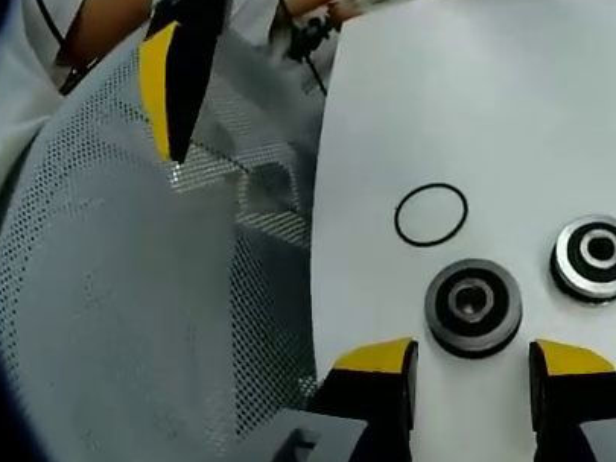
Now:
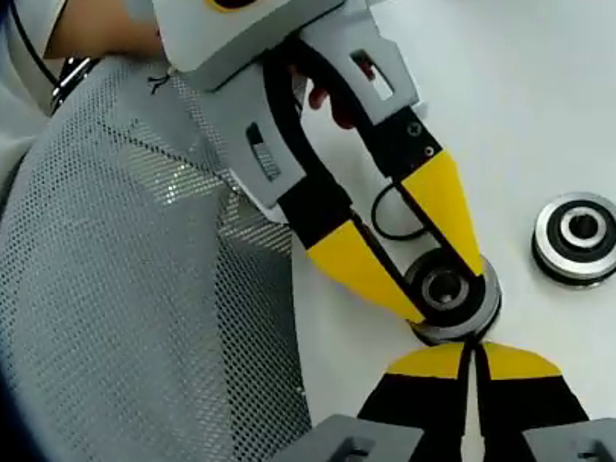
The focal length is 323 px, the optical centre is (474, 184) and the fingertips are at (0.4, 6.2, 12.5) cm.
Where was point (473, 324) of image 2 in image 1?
[496, 335]
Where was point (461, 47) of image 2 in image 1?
[486, 57]
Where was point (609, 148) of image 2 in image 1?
out of view
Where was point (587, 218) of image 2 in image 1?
[605, 240]
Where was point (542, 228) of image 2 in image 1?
[562, 248]
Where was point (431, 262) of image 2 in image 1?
[459, 272]
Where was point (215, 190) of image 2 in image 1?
[233, 178]
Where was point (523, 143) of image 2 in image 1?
[545, 161]
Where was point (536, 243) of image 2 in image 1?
[555, 262]
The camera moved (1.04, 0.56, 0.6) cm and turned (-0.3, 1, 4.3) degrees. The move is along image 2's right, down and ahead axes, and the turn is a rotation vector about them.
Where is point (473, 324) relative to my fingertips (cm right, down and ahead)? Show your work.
In image 1: (496, 335)
Lens distortion: too large to triangulate
Depth by eye ≈ 11.5 cm
Right of the camera ≈ 0.0 cm
Down from the camera ≈ 5.4 cm
From the fingertips = (right, down, depth) - fingertips = (0.0, 5.4, 11.5) - (0.4, 6.2, 12.5) = (-0.4, -0.8, -1.0) cm
Between the fingers? yes
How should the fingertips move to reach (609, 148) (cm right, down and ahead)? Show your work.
In image 1: out of view, so can't triangulate
Depth by eye ≈ 18.0 cm
Right of the camera ≈ 8.0 cm
Down from the camera ≈ -2.2 cm
From the fingertips = (right, down, depth) - fingertips = (8.0, -2.2, 18.0) - (0.4, 6.2, 12.5) = (7.6, -8.4, 5.5) cm
Between the fingers? no
